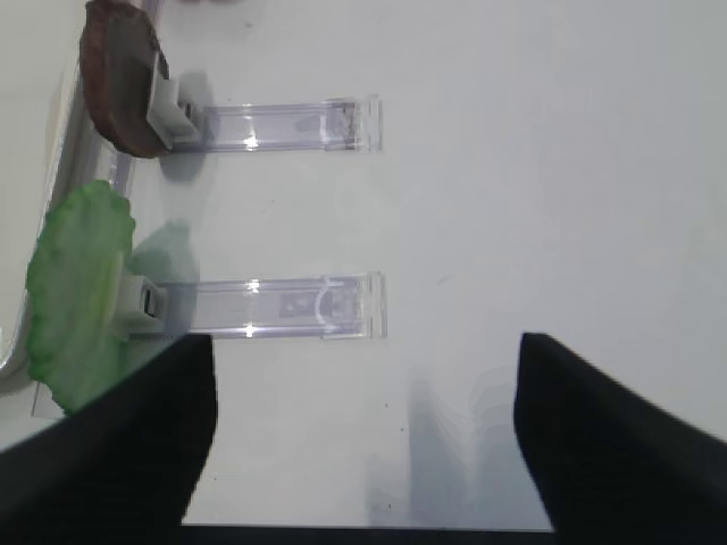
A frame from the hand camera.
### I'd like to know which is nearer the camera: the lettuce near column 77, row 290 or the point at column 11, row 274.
the lettuce near column 77, row 290

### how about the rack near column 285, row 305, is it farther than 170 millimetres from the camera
yes

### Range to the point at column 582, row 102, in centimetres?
37.2 centimetres

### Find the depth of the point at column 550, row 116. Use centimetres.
36.9 centimetres

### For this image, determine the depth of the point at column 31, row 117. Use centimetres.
38.3 centimetres

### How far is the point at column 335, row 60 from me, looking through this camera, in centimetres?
39.2 centimetres

